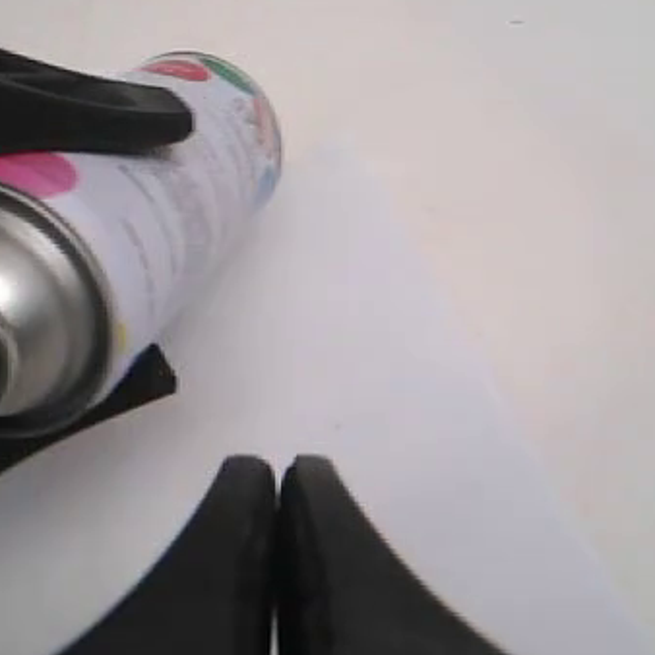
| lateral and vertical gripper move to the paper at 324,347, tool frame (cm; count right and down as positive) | 2.3, 5.9 |
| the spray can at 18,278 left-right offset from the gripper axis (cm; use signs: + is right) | -5.1 |
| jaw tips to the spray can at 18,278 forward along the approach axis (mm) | 87 |
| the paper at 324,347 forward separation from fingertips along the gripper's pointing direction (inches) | 8.4 |
